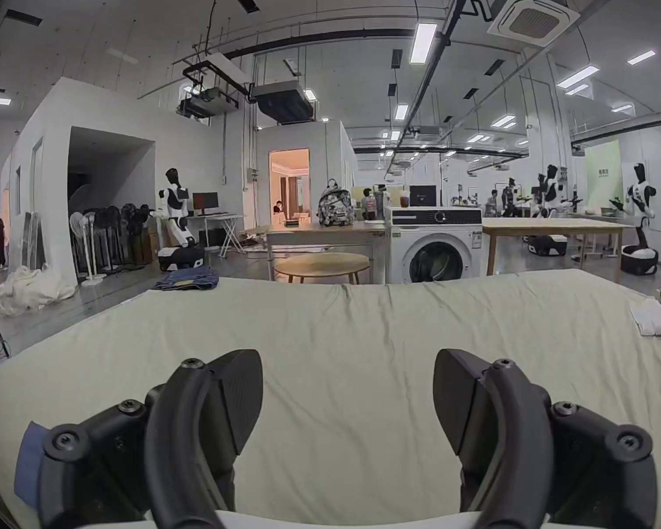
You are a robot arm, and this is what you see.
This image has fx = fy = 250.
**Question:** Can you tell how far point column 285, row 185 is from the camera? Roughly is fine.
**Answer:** It's 711 centimetres away.

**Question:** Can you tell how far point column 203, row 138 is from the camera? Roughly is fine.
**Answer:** It's 516 centimetres away.

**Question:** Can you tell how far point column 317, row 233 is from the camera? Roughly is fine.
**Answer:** It's 160 centimetres away.

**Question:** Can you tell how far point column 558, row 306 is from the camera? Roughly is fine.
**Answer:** It's 57 centimetres away.

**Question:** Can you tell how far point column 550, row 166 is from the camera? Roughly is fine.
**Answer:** It's 295 centimetres away.

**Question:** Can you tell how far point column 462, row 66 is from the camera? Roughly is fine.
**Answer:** It's 535 centimetres away.

